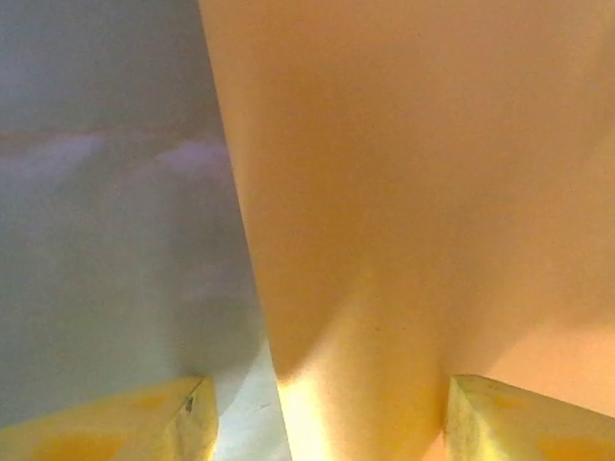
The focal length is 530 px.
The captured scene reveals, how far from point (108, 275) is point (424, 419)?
6.9cm

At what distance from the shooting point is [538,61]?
88 millimetres

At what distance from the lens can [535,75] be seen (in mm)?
89

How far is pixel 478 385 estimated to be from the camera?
0.085m

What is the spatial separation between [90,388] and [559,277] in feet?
0.301

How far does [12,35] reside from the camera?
67 millimetres

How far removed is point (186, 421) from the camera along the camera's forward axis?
83 mm

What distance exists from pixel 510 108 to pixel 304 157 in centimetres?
3.8

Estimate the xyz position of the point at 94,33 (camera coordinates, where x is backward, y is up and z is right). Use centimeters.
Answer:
(-6.9, 2.6, -2.8)

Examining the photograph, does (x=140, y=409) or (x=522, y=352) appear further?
(x=522, y=352)

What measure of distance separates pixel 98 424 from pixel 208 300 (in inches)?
0.95

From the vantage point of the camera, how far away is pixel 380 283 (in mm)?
95

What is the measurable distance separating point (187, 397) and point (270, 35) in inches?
2.23

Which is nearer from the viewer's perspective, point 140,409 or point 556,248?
point 140,409

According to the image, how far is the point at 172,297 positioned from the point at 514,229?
6.4 cm

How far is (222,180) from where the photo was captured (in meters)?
0.081

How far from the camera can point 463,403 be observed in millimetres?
84

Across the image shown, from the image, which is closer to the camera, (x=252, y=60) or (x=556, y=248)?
(x=252, y=60)

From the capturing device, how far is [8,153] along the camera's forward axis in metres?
0.072

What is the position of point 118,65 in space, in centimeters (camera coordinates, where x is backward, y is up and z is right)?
(-7.1, 2.3, -2.6)

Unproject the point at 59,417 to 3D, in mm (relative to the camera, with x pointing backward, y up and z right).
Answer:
(-76, -26, -35)
